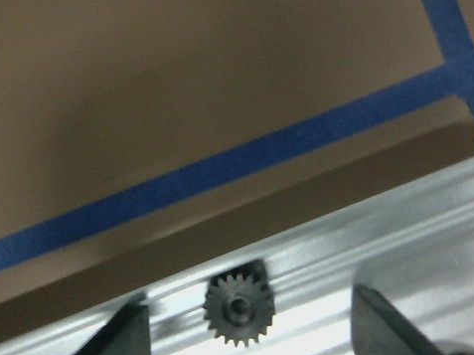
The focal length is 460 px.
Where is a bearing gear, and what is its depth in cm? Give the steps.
Location: (239, 300)
Opposite edges: (205, 309), (274, 309)
Size in pixels = 274 - 205 = 69 px
True size: about 2.2 cm
Distance from the camera = focal length * true size / size in pixels = 460 * 2.2 / 69 = 14.7 cm
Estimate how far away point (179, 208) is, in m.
0.154
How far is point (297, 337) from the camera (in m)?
0.152
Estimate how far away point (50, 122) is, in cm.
15.5
